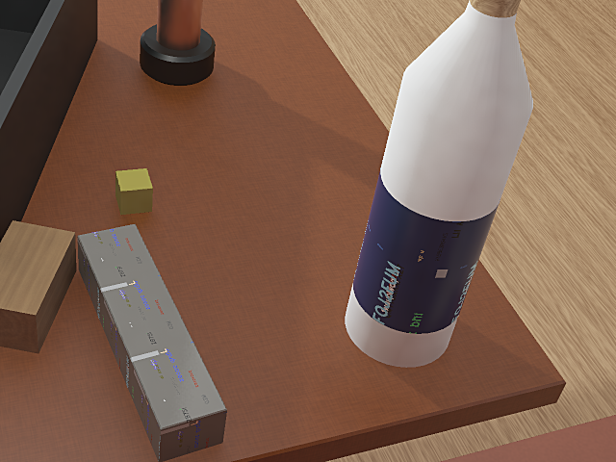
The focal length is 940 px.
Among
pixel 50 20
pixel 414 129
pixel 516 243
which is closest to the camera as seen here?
pixel 414 129

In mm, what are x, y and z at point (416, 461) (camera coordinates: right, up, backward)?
(170, -363, -1482)

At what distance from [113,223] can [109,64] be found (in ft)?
0.83

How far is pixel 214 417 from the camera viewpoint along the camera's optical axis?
64.1 cm

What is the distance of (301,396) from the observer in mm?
710

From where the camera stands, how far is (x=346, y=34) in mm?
2440

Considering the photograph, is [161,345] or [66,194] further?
[66,194]

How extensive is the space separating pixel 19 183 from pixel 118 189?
0.08 metres

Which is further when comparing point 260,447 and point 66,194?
point 66,194

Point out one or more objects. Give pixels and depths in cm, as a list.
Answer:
- bottle (440, 186): 62.4 cm
- cube (134, 191): 81.6 cm
- block (33, 282): 69.9 cm
- box (151, 344): 67.5 cm

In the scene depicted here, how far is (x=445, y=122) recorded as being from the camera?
593mm

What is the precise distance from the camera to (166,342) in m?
0.68

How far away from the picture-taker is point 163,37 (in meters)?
0.97

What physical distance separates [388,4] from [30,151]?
192.8 centimetres

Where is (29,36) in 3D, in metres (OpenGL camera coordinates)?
(-0.301, 0.210, -1.017)

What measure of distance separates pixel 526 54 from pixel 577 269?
2.695 ft

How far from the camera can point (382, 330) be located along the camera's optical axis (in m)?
0.72

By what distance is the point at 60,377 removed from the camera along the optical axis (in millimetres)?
691
